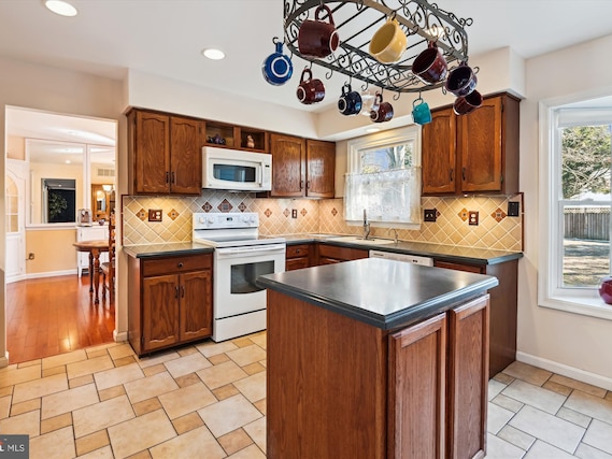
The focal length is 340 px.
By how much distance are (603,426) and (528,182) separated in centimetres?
172

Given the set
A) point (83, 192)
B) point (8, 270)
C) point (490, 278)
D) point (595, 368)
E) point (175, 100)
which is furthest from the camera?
point (83, 192)

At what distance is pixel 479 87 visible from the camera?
272cm

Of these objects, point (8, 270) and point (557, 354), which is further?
point (8, 270)

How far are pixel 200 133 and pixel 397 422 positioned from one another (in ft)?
9.94

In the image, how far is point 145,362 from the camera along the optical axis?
279cm

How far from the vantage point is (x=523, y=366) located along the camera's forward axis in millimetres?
2813

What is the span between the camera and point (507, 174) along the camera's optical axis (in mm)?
2717

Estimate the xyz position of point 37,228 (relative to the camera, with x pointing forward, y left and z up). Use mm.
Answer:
(6075, 4872, 20)

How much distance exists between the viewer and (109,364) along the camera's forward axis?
8.96 feet

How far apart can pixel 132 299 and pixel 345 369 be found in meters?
2.48

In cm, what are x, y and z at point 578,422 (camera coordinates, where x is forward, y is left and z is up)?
(207, -162, -116)

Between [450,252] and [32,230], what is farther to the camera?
[32,230]

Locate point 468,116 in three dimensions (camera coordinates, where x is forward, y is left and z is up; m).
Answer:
(2.86, -1.35, 0.94)

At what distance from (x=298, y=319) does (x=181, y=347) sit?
6.88 ft

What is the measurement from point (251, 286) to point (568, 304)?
2.67 metres

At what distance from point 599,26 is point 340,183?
2.76 m

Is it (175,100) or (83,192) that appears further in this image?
(83,192)

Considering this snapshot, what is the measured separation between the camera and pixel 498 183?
8.87ft

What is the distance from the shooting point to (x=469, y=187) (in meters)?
2.88

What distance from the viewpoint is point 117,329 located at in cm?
321

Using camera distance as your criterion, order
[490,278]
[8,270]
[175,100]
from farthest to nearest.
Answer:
[8,270]
[175,100]
[490,278]

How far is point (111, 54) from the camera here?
262 centimetres
